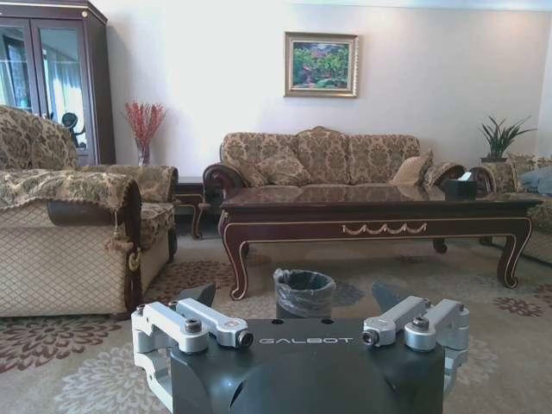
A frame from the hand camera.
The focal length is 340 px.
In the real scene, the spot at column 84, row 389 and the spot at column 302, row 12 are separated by 3.7 m, point to point.
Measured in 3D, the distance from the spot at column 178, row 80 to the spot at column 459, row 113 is 3.1 m.
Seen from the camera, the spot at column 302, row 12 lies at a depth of 3.5 m.
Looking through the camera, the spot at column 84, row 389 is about 1.1 m away.
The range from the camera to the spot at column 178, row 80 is 3.5 m.
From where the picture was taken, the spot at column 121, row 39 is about 3.4 m away.
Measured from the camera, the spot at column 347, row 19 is 3.6 m away.
